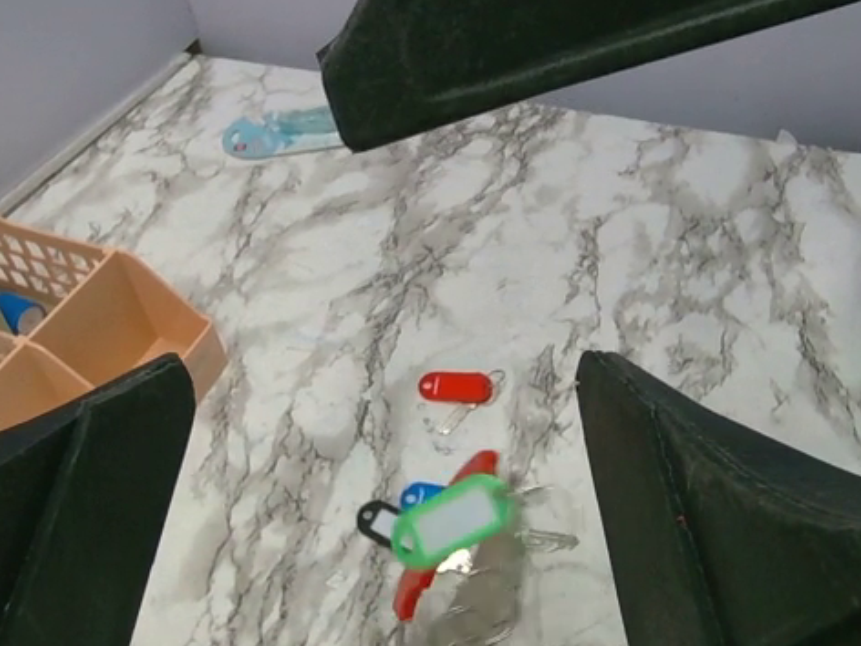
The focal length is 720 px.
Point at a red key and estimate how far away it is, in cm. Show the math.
Pixel: (451, 387)
Edges: (420, 388), (495, 388)
Span in the image = 495 - 420 = 75 px
True span ≈ 4.9 cm
Depth = focal length * true span / span in the image = 720 * 4.9 / 75 = 47.0 cm
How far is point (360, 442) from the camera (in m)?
0.448
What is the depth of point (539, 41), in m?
0.094
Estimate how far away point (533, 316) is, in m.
0.512
